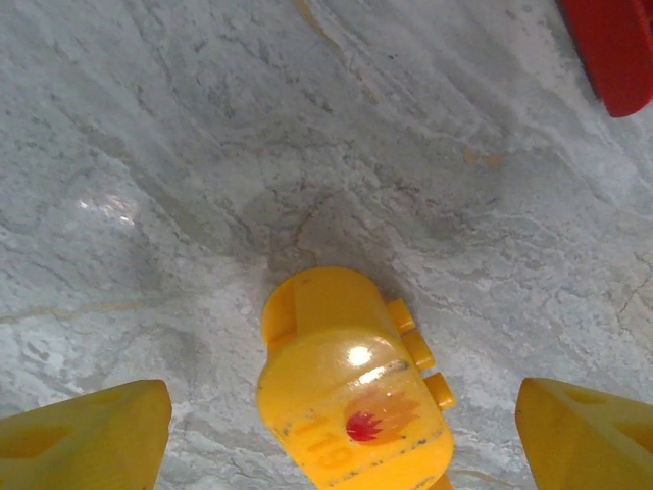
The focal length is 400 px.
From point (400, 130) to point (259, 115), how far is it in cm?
3.6

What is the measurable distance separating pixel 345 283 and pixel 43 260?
8.0 cm

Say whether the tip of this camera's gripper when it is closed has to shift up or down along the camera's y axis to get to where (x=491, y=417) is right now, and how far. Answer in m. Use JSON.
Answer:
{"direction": "down", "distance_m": 0.028}

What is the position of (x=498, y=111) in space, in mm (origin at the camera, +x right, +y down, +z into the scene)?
(44, -35, 104)

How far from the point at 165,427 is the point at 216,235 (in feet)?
0.158

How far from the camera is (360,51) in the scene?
0.095 m

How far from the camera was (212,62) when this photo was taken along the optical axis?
3.63 inches

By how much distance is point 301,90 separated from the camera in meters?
0.097

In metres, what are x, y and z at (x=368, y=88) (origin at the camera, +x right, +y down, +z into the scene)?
(0.009, -0.039, 0.098)

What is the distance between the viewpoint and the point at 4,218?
9.9cm

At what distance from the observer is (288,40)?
0.092 meters

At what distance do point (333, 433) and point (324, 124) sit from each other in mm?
75

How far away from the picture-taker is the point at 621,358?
0.470 feet

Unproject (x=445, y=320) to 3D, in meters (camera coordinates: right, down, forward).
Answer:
(0.036, 0.024, 0.127)

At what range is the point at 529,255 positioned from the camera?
0.122 metres

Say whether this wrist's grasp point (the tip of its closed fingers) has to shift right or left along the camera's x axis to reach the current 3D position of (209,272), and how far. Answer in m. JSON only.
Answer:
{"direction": "left", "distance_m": 0.035}

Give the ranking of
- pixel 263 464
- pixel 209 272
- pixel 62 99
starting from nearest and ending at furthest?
1. pixel 62 99
2. pixel 209 272
3. pixel 263 464

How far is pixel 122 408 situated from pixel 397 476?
70mm

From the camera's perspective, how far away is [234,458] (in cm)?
13.9

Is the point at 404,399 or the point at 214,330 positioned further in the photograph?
the point at 214,330

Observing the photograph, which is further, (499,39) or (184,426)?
(184,426)

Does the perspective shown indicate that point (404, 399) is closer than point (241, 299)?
Yes

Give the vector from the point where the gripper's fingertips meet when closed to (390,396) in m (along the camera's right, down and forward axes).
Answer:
(0.012, 0.000, 0.000)

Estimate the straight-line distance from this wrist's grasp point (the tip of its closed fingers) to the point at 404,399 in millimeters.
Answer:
16

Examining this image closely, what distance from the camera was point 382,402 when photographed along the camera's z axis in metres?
0.093

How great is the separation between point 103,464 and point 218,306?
5.2cm

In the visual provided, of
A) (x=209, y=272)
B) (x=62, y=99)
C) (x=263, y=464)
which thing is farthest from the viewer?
(x=263, y=464)
